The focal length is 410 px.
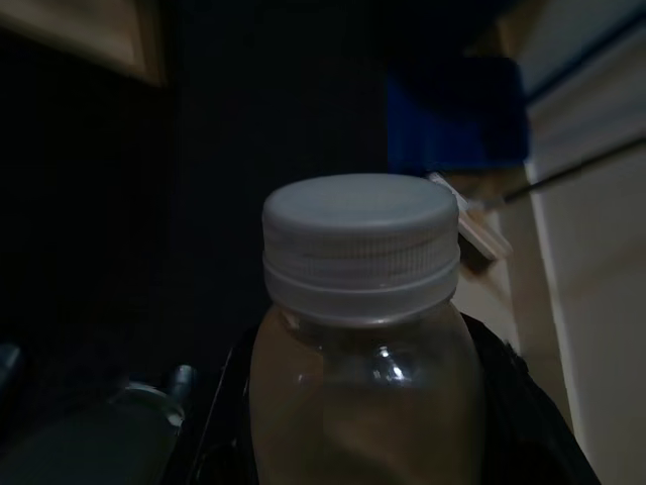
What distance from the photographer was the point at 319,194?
0.07 m

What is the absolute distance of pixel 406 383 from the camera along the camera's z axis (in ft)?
0.20

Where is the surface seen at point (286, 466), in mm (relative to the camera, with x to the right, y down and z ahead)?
(-7, 38, 68)

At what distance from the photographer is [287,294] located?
6.4cm

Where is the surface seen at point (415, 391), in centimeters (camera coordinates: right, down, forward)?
(1.4, 2.3, 6.2)

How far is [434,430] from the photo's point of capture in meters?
0.06

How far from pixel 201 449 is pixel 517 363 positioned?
0.181ft

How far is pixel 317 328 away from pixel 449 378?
0.077 ft

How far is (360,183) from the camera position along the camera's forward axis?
7.4cm

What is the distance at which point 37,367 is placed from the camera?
0.935 ft

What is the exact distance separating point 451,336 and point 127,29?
0.41m

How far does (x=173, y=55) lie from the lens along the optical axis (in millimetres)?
381

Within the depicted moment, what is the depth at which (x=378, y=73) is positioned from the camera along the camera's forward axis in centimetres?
46.5

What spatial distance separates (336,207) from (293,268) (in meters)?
0.01

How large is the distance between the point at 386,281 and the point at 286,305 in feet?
0.06

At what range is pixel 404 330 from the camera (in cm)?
6.4

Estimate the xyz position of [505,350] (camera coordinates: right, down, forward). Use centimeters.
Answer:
(3.3, 2.0, 7.4)
